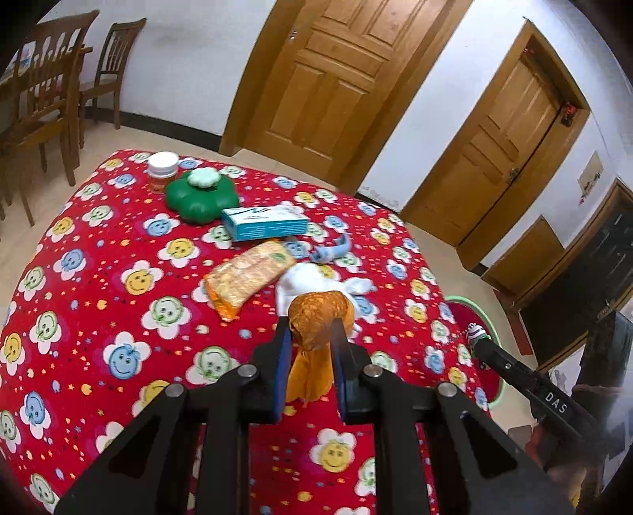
Quick check: how far is the spot at pixel (484,291) from the spot at pixel (190,306)?
A) 54.3 inches
B) 93.4 inches
Answer: B)
How far would I have to move to get from the spot at pixel (194,276) to the spot at pixel (163,258) in a straight line?
A) 0.9 inches
B) 1.5 inches
Answer: B)
How far is the spot at pixel (194,276) from me, looking through this camera?
A) 12.5 inches
B) 8.2 inches
Answer: B)
Is the spot at pixel (484,291) out past 30 inches from the camera?
A) Yes
B) No
Answer: A)
Estimate how far from the lens the spot at pixel (432,383) is.
A) 17.4 inches
B) 9.0 inches
Answer: B)
Now determine: the spot at pixel (181,448) or the spot at pixel (254,288), which is farther from the camera?
A) the spot at pixel (181,448)
B) the spot at pixel (254,288)
Answer: B)
